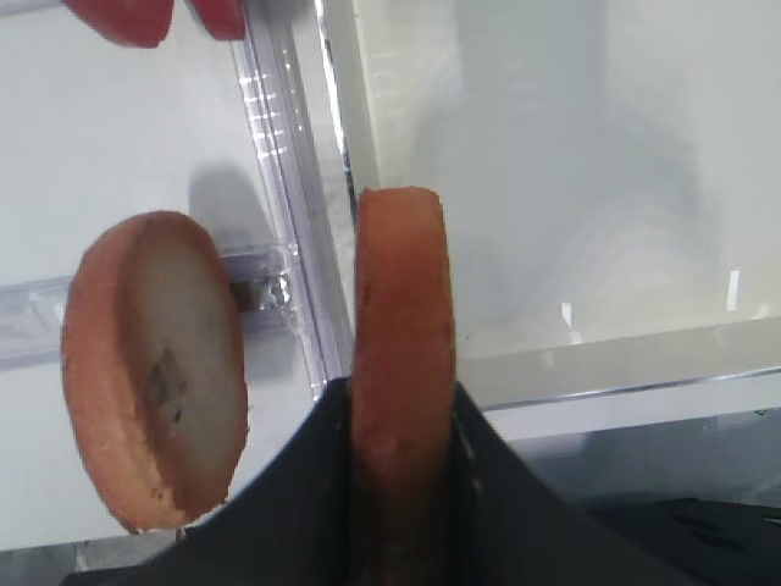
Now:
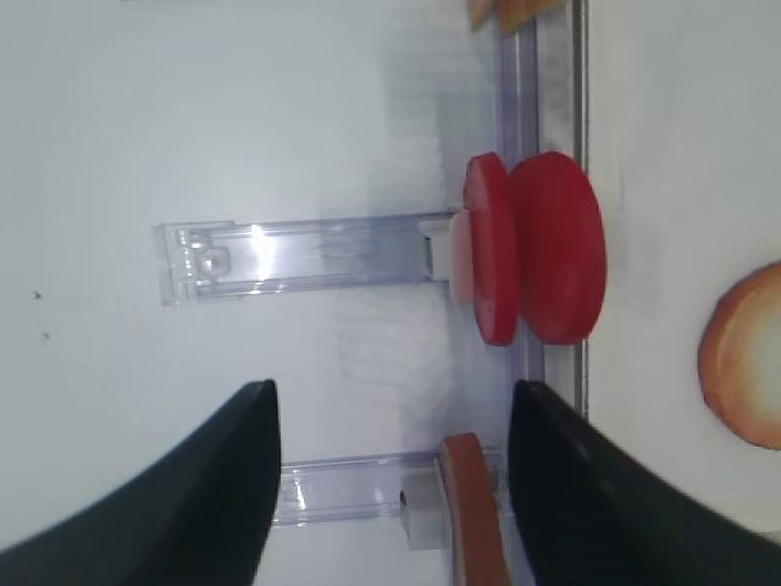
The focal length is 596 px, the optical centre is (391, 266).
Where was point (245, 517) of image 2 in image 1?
on the gripper
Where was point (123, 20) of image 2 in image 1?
out of view
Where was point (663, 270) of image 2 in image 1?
out of view
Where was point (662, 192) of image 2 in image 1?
out of view
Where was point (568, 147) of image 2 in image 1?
out of view
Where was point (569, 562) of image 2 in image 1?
on the gripper
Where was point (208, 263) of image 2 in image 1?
out of view
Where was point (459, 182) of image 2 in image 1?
out of view
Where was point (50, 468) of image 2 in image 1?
out of view
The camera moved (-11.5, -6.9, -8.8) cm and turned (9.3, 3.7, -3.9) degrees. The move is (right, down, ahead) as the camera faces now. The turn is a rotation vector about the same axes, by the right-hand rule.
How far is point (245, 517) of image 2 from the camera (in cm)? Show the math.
Match in image 1: it moves with the camera, so can't triangulate
Depth by eye ≈ 9.6 cm
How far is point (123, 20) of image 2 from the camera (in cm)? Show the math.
Match in image 1: out of view, so can't triangulate
Depth by eye ≈ 26.9 cm
